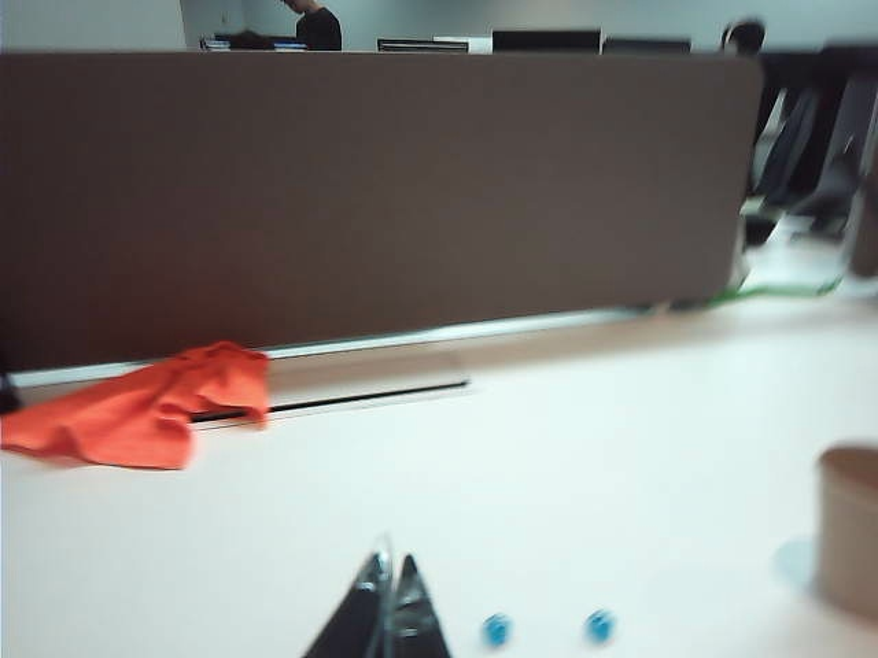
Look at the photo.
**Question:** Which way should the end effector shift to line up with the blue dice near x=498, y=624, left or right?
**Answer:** Right, as far as I can tell.

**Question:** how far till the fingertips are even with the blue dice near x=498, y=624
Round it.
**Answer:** Looks like 17 centimetres.

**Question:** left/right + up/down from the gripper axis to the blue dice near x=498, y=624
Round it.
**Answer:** It's 4 centimetres right and 25 centimetres down in the gripper's frame.

